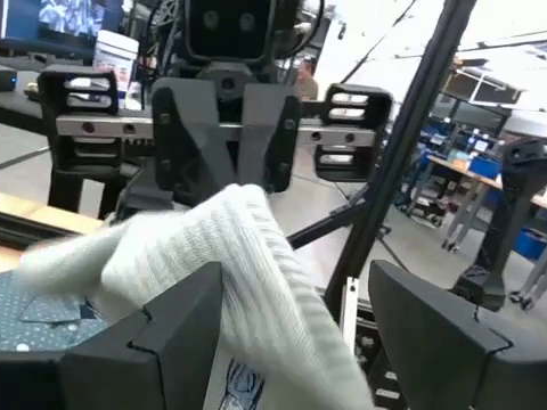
Estimate the sideways and vertical offset of the knit seen at [283, 349] from the gripper's line of sight.
0.3 cm to the left, then 1.6 cm down
